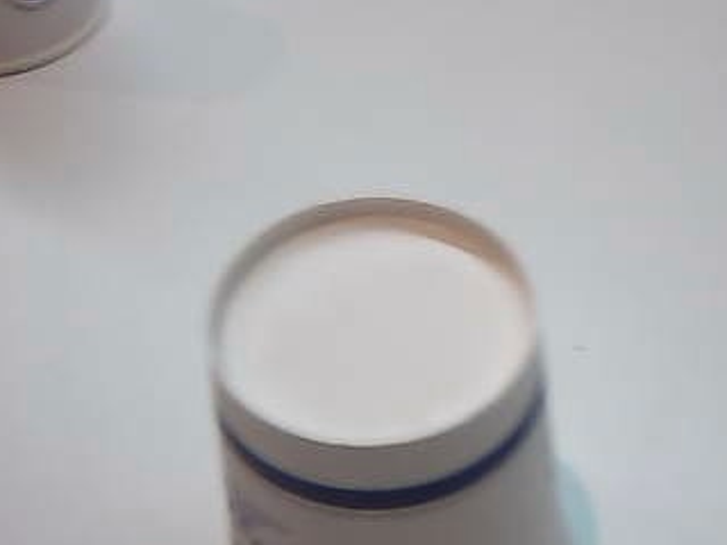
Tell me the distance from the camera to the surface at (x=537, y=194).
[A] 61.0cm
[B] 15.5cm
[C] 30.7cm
C
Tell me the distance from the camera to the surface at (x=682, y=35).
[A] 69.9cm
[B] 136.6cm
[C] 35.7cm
C
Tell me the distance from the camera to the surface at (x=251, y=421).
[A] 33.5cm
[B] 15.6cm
B
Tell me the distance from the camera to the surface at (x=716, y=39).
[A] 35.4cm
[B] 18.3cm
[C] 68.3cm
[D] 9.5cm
A
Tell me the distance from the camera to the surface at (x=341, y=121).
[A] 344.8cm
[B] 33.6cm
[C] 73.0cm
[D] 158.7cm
B
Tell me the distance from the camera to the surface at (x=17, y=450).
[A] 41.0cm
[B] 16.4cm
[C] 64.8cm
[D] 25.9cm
D
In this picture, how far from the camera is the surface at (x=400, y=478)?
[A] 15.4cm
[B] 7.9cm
A
